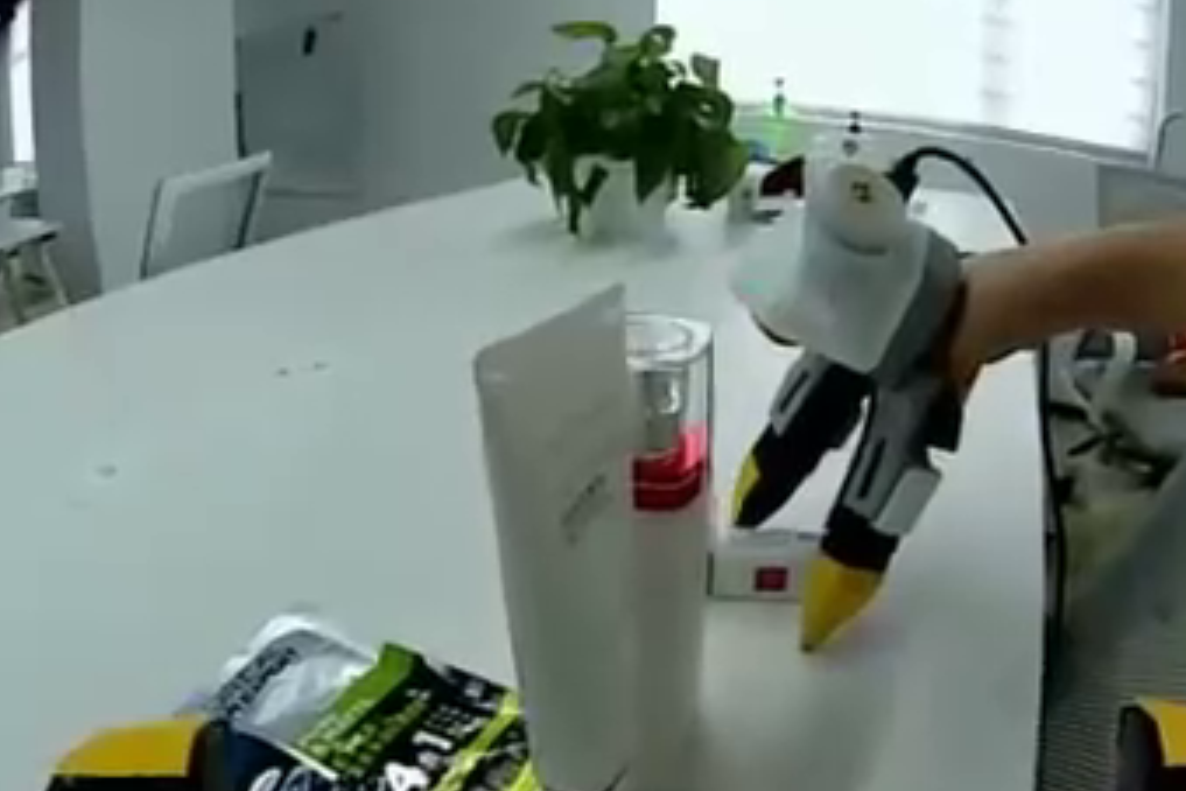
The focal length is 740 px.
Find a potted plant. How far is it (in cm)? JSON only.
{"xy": [624, 138], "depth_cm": 98.5}
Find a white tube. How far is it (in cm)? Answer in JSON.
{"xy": [554, 383], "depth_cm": 16.1}
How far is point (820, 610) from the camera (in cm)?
30.9
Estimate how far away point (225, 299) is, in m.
0.805
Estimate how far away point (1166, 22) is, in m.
1.756
